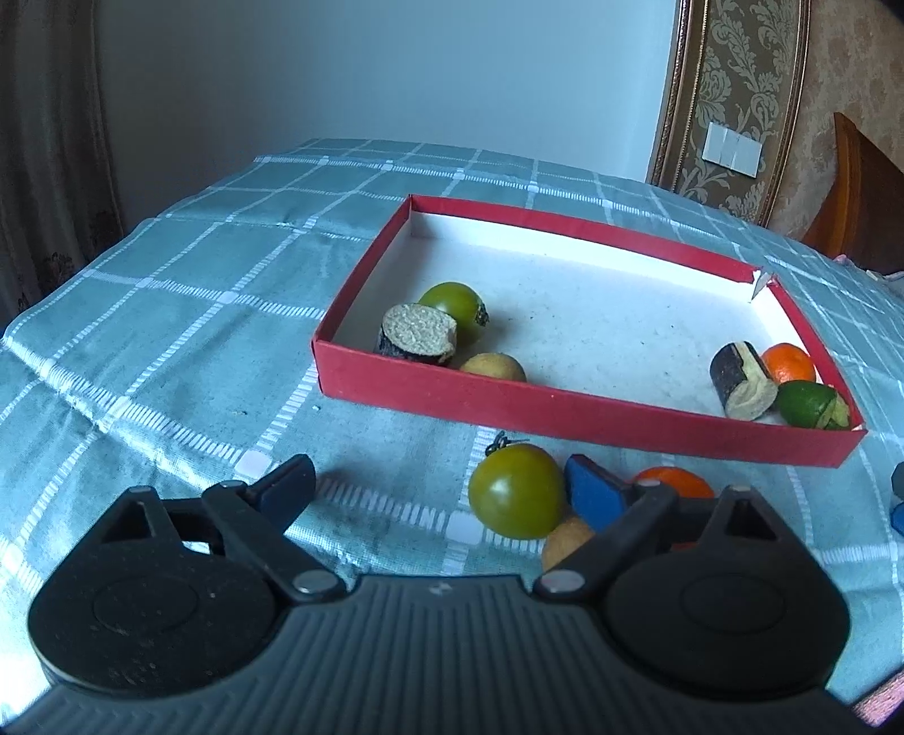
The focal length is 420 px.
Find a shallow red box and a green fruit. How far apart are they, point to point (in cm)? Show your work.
Shallow red box: pixel (553, 271), depth ≈ 29.2 cm
Green fruit: pixel (516, 491), depth ≈ 13.1 cm
Offset in the image plane ≈ 12.0 cm
Depth offset = 29.2 − 13.1 = 16.1 cm
Distance = √(offset in the image plane² + depth offset²) = √(12.0² + 16.1²) = 20.1 cm
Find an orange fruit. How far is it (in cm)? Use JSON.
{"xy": [786, 360], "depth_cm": 18.8}
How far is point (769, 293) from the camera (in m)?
0.28
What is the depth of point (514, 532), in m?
0.13
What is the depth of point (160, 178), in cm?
74.5
